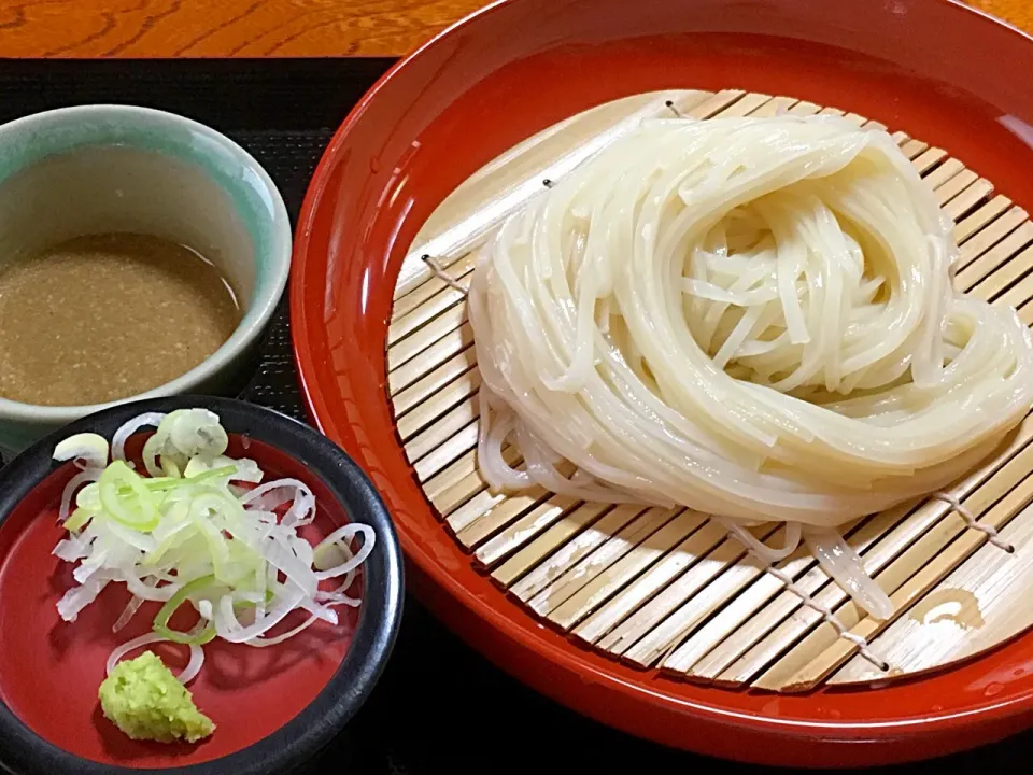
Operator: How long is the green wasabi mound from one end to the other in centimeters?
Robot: 2.7
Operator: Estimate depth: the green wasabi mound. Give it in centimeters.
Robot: 36.0
